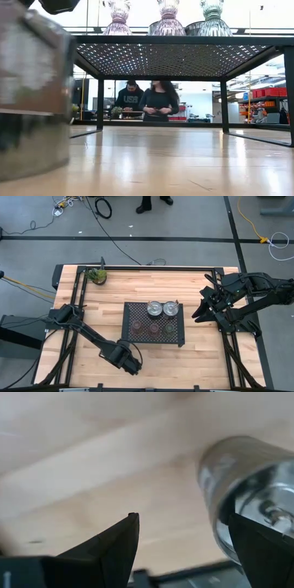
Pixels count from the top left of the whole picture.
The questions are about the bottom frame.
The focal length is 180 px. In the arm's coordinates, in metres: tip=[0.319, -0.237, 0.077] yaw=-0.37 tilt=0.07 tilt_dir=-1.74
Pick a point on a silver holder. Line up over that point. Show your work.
Silver holder: at (266, 495)
Going straight down, the gripper lands at: (178, 476)
Error right in the picture ≈ 0.048 m
Error up in the picture ≈ 0.017 m (measured in the arm's xy plane; from this camera angle, the point appears below the landing spot)
Picture right, in the arm's axes = (cos(yaw), sin(yaw)) = (cos(-0.37), sin(-0.37)) = (0.932, -0.362)
Picture up, in the arm's axes = (-sin(yaw), cos(yaw)) = (0.362, 0.932)
Move = error right × picture right + error up × picture up = 0.048 × (0.932, -0.362) + 0.017 × (0.362, 0.932) = (0.051, -0.002) m
Target = tip + move = (0.319, -0.237) + (0.051, -0.002) = (0.370, -0.239) m
Length of the move = √(0.051² + (-0.002)²) = 0.051 m
Lined up before the move (within 0.02 m)? 0.051 ≥ 0.02, so no
